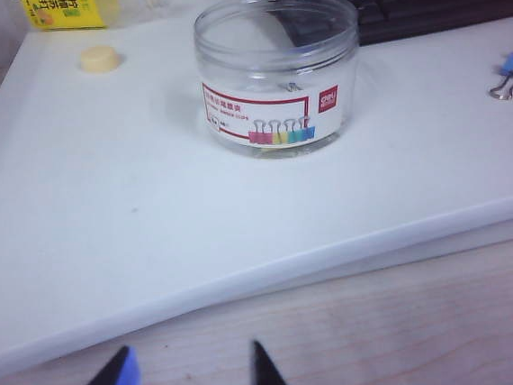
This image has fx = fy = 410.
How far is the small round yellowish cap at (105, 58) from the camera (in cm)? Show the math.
Real span: about 3.4 cm
Endpoints: (80, 60), (119, 57)
Span in the image = sqrt((119 - 80)^2 + (60 - 57)^2) = 39 px
Depth = focal length * real span / span in the image = 410 * 3.4 / 39 = 35.7 cm
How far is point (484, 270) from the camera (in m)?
0.25
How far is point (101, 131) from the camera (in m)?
0.30
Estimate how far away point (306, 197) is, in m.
0.23
